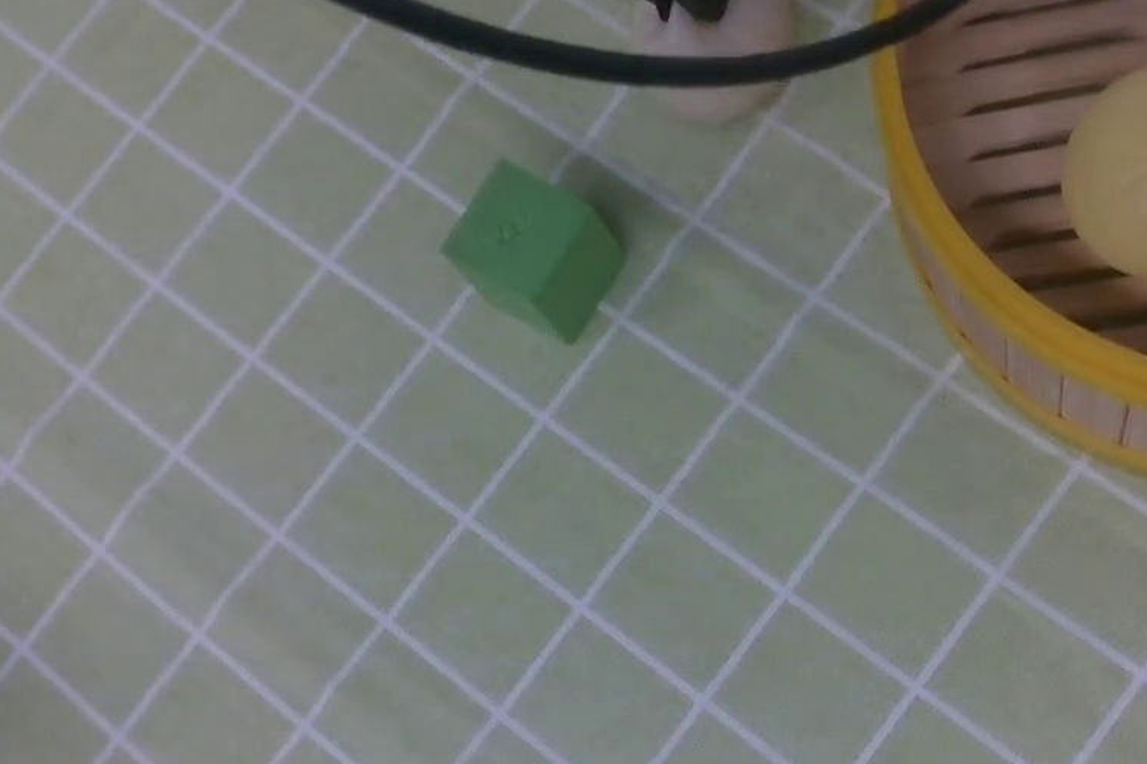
Hey, how wide's the green cube located at 534,251? Answer in a sentence.
Answer: The green cube located at 534,251 has a width of 4.8 centimeters.
